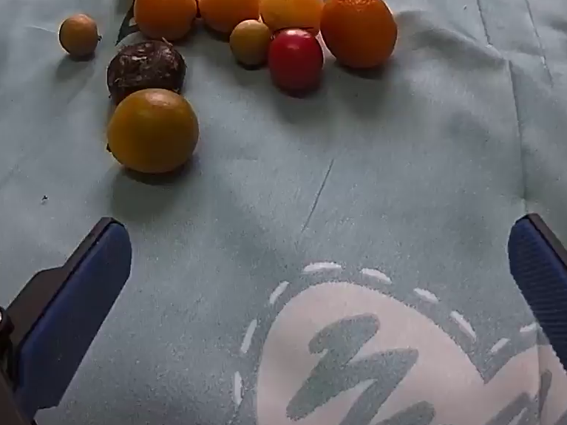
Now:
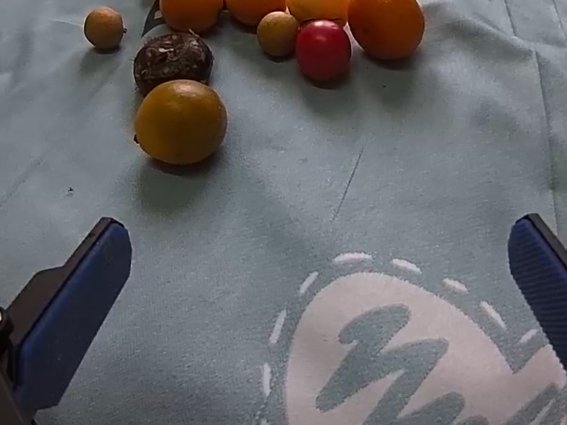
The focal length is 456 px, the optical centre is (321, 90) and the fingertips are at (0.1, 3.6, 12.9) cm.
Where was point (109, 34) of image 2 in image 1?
[83, 41]
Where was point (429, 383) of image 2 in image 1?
[399, 392]
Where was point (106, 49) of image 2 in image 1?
[80, 56]
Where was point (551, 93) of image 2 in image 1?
[524, 102]
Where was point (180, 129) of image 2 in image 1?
[152, 138]
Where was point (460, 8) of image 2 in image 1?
[434, 16]
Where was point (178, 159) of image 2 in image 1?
[151, 168]
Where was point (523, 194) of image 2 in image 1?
[495, 203]
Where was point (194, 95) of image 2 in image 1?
[166, 104]
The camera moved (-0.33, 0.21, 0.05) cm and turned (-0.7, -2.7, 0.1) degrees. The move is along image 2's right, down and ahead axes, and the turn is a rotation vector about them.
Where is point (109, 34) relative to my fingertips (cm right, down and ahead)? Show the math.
In image 1: (83, 41)
Lens distortion: too large to triangulate
Estimated depth ≈ 25.8 cm
Right of the camera ≈ -13.1 cm
Down from the camera ≈ -3.5 cm
Offset = (right, down, depth) - fingertips = (-13.1, -3.5, 25.8) - (0.1, 3.6, 12.9) = (-13.2, -7.1, 12.9) cm
Is that point where the fingertips would close? no
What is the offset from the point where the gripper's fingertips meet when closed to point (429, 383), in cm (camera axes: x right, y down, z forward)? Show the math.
In image 1: (399, 392)
Lens distortion: too large to triangulate
Estimated depth ≈ 11.5 cm
Right of the camera ≈ 3.3 cm
Down from the camera ≈ 8.9 cm
Offset = (right, down, depth) - fingertips = (3.3, 8.9, 11.5) - (0.1, 3.6, 12.9) = (3.2, 5.3, -1.4) cm
Is that point where the fingertips would close? no
